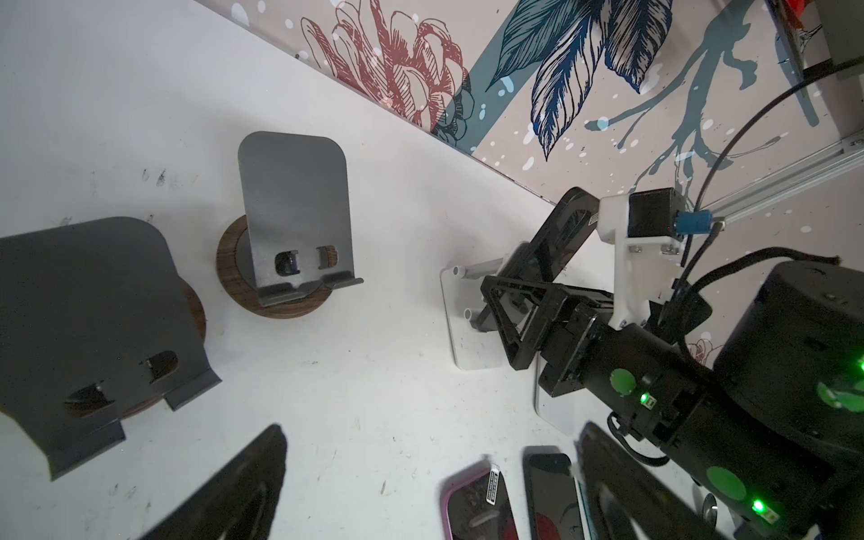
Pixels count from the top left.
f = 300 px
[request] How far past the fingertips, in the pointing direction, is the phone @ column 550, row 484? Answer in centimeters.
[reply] 12.5
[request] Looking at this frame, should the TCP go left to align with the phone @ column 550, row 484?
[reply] No
